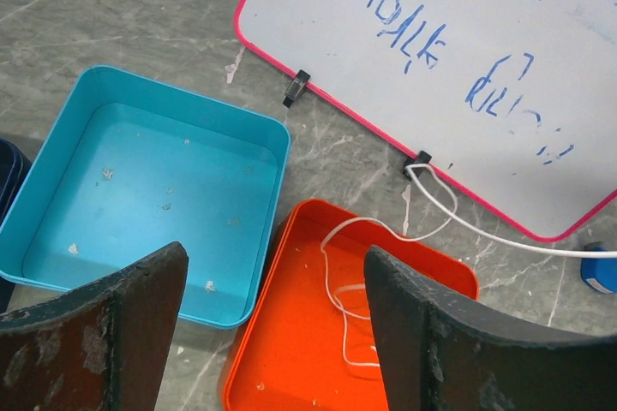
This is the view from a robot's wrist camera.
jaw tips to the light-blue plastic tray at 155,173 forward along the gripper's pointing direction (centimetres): 16.1
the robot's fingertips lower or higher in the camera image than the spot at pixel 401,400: higher
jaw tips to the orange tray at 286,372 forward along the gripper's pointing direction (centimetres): 1.0
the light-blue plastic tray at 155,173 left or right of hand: left
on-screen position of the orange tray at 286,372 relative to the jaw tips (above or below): below
